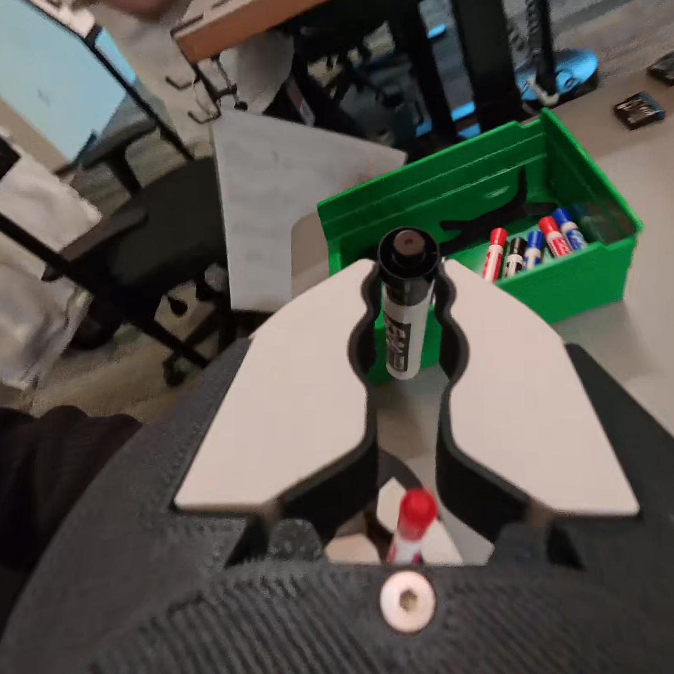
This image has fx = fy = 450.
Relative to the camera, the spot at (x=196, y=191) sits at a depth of 1.263m.
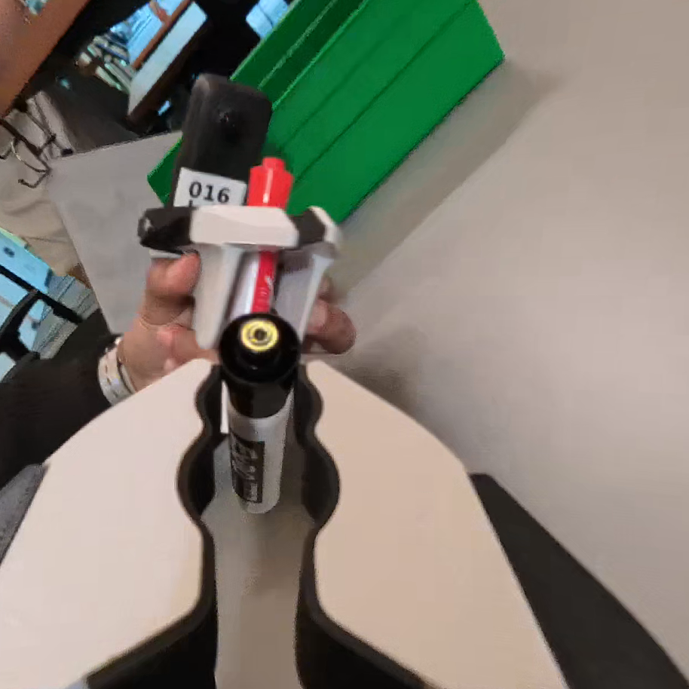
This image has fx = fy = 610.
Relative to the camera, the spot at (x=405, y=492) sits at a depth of 0.093m.
